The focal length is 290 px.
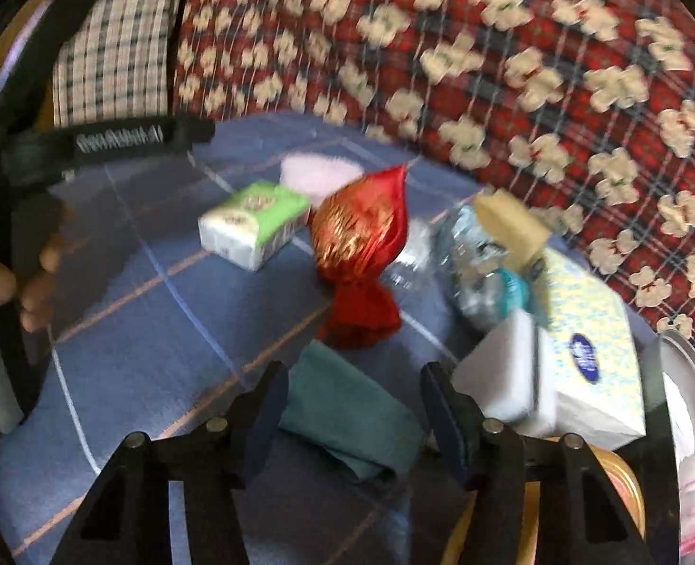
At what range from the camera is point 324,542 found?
0.085m

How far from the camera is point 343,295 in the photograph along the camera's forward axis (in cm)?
14.9

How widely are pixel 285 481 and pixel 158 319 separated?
11.2 cm

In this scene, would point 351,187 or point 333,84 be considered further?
point 333,84

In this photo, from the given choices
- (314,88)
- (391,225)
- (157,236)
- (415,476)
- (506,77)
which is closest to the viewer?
(415,476)

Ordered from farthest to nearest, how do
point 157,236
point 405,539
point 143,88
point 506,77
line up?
1. point 143,88
2. point 506,77
3. point 157,236
4. point 405,539

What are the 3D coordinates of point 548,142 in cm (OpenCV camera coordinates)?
(23.6, -16.8, 25.4)

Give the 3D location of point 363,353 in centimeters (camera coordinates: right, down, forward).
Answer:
(0.9, 3.8, 15.4)

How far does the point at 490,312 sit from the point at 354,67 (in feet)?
1.338

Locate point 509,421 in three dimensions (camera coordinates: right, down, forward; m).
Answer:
(0.057, 0.049, 0.083)

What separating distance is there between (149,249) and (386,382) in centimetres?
18.5

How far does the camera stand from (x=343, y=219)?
0.559ft

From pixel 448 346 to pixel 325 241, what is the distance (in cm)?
9.8

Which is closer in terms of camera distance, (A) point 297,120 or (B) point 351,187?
(B) point 351,187

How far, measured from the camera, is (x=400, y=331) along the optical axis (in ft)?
0.554

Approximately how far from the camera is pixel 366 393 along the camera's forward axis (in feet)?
0.390

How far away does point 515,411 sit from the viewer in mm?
81

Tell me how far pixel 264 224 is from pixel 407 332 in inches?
4.31

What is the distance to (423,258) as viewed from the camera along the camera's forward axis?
204 millimetres

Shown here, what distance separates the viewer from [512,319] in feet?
0.378

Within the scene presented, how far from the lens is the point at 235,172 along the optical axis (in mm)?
269

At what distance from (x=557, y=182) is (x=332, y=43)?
15.10 inches
